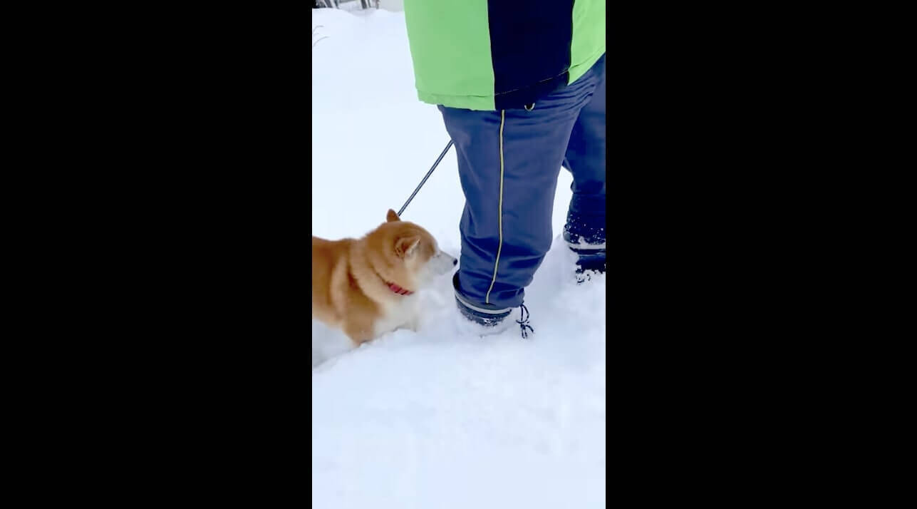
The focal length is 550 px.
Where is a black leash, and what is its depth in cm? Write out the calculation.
Position in the image: (425, 177)
Opposite edges: (398, 215), (451, 140)
Size in the image = √((451 − 398)² + (215 − 140)²) = 92 px
Physical size ≈ 27.0 cm
Depth = focal length × physical size / size in the image = 550 × 27.0 / 92 = 161.4 cm
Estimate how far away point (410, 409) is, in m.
1.11
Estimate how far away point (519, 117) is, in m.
1.06
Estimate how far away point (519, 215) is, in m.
1.20
